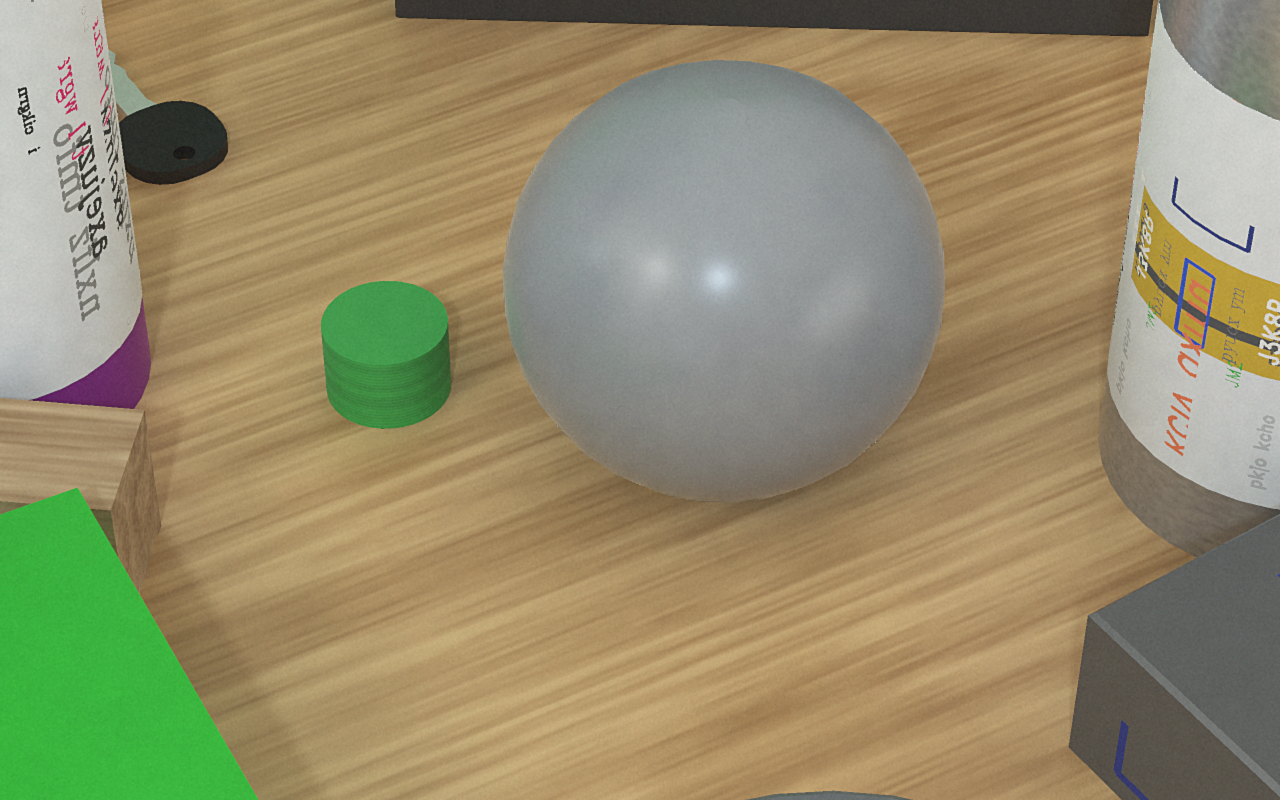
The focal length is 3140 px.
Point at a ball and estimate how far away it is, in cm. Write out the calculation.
Position in the image: (724, 280)
Edge pixels: (724, 60), (724, 502)
Span in pixels = 502 - 60 = 442 px
True span: about 6.6 cm
Distance from the camera = focal length * true span / span in pixels = 3140 * 6.6 / 442 = 46.9 cm
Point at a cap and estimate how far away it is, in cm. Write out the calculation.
Position in the image: (386, 354)
Edge pixels: (382, 281), (390, 428)
Span in pixels = sqrt((390 - 382)^2 + (428 - 281)^2) = 147 px
True span: about 2.5 cm
Distance from the camera = focal length * true span / span in pixels = 3140 * 2.5 / 147 = 53.4 cm
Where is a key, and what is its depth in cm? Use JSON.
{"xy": [165, 135], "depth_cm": 56.0}
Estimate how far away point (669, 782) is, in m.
0.455
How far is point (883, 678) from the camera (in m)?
0.470
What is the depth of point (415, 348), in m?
0.502
